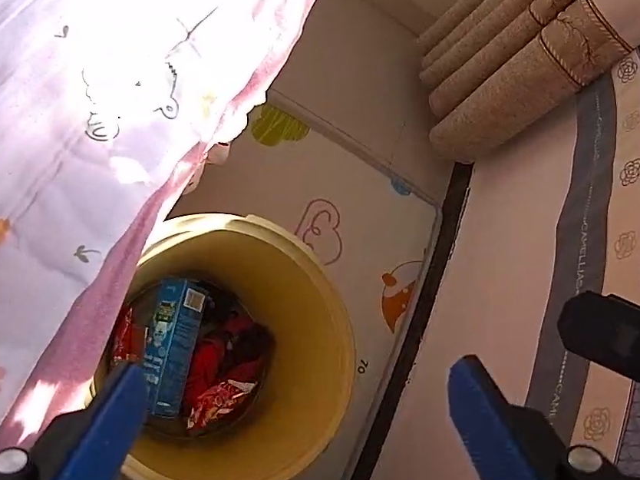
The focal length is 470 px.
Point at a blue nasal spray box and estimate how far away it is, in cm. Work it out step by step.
Pixel: (179, 301)
Edge pixels: (146, 342), (193, 353)
Span in the image = √((193 − 146)² + (353 − 342)²) = 48 px
True span ≈ 6.2 cm
Depth = focal length × true span / span in the image = 470 × 6.2 / 48 = 60.7 cm
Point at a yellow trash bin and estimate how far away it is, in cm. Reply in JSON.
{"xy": [256, 259], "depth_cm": 54.9}
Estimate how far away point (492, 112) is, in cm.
74.7
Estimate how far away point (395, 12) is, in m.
1.011
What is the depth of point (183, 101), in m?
0.228
